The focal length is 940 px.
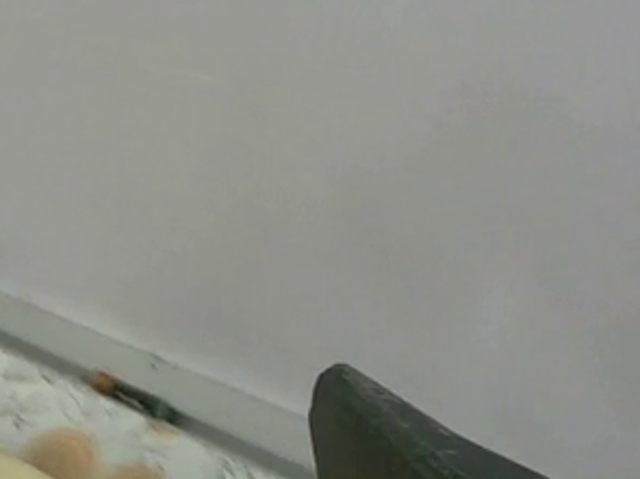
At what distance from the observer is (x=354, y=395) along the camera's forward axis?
12.9 centimetres

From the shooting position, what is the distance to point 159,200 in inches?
13.70

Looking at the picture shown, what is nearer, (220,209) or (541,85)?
(541,85)

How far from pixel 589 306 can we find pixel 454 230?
40mm

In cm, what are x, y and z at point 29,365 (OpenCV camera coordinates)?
(-14.2, 6.2, 44.3)

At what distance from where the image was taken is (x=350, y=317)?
0.338m

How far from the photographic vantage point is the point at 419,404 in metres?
0.354

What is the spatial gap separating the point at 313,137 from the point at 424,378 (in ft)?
0.347

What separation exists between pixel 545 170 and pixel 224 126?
0.100 m

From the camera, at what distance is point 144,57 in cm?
29.5

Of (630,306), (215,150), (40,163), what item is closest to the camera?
(630,306)

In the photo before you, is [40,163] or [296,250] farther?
[40,163]

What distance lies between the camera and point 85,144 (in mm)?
348

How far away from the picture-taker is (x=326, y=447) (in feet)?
0.459

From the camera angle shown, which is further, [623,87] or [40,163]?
[40,163]

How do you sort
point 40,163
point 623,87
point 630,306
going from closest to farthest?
point 623,87 < point 630,306 < point 40,163

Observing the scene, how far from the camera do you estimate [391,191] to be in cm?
28.1

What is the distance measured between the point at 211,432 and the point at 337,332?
0.332 feet

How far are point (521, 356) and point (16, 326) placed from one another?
0.929 ft

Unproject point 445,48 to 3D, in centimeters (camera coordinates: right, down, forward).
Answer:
(2.8, -4.5, 23.6)

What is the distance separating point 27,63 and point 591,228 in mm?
198

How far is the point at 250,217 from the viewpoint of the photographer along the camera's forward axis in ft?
1.073

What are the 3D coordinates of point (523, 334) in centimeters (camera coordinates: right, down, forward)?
(5.8, 2.9, 29.7)
